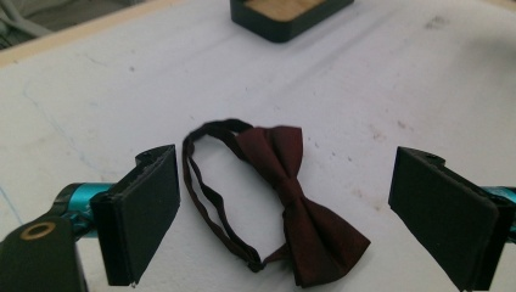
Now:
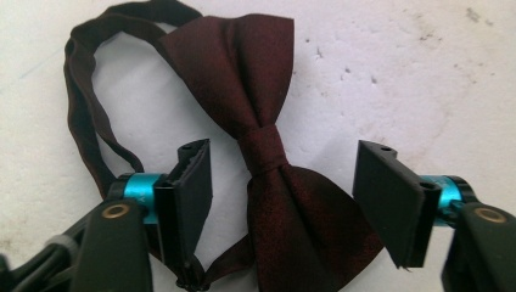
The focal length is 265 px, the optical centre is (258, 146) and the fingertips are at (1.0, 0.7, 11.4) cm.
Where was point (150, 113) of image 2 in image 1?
[222, 177]
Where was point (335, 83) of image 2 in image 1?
[327, 161]
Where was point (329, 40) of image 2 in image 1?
[321, 139]
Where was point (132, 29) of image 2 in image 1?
[215, 133]
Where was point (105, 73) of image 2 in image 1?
[196, 156]
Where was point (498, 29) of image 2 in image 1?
[417, 132]
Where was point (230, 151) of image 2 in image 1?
[270, 197]
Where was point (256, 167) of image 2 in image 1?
[287, 199]
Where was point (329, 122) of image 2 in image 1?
[326, 181]
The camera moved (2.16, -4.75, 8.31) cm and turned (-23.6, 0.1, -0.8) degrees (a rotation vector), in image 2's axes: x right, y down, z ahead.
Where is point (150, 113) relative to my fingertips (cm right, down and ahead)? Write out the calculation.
Same point in image 1: (222, 177)
Lens distortion: small
With the camera's turn undone = (222, 177) rotated by (23.6, -0.1, 0.8) degrees = (220, 65)
Parallax in x = 220 - 150 = 70 px
Pixels from centre = 220 - 258 = -38 px
Depth = (focal length * move right - pixels from centre * move ahead) / parallax = (265 * 2.16 - (-38) * 8.31) / 70 = (572.4 - (-315.78)) / 70 = 888.18 / 70 = 12.7 cm
Right of the camera = (x - centre x) * depth / focal length = (150 - 258) * 12.7 / 265 = -5.2 cm
Down from the camera = (y - centre y) * depth / focal length = (113 - 146) * 12.7 / 265 = -1.6 cm
From the fingertips = (right, down, depth) - fingertips = (-5.2, -1.6, 12.7) - (1.0, 0.7, 11.4) = (-6.2, -2.3, 1.3) cm
Between the fingers? no
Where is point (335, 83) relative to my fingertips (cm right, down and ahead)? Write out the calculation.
Same point in image 1: (327, 161)
Lens distortion: small
With the camera's turn undone = (327, 161) rotated by (23.6, -0.1, 0.8) degrees = (331, 49)
Parallax in y = 49 - 83 = -34 px
Pixels from centre = 49 - 146 = -97 px
Depth = (focal length * move down - pixels from centre * move ahead) / parallax = (265 * (-4.75) - (-97) * 8.31) / (-34) = (-1258.75 - (-806.07)) / (-34) = -452.68 / (-34) = 13.3 cm
Right of the camera = (x - centre x) * depth / focal length = (335 - 258) * 13.3 / 265 = 3.9 cm
Down from the camera = (y - centre y) * depth / focal length = (83 - 146) * 13.3 / 265 = -3.2 cm
From the fingertips = (right, down, depth) - fingertips = (3.9, -3.2, 13.3) - (1.0, 0.7, 11.4) = (2.9, -3.9, 1.9) cm
Between the fingers? no
